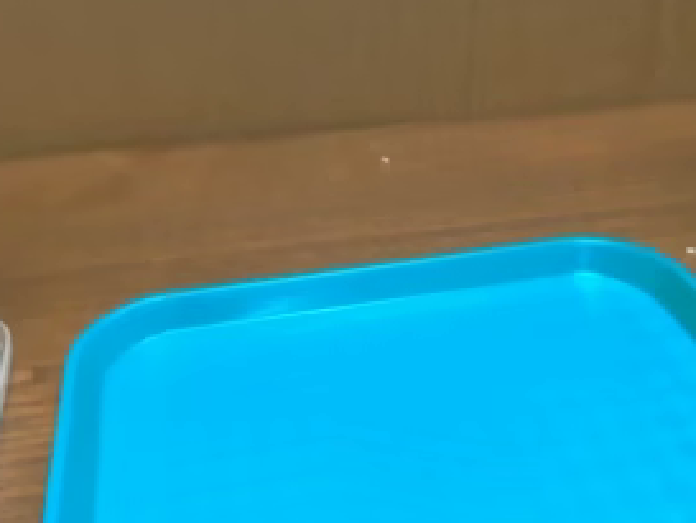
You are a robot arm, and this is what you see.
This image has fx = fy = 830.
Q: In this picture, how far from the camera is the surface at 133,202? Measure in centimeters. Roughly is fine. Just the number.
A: 53
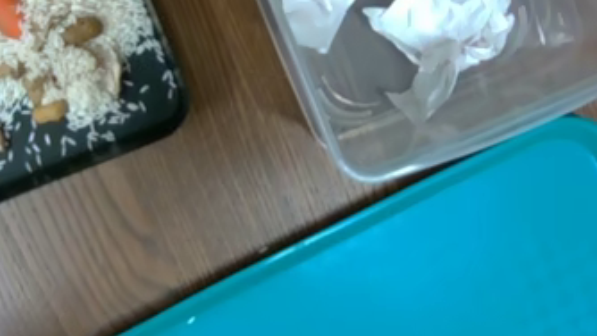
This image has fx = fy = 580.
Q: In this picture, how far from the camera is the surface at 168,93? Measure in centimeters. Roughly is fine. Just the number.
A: 36
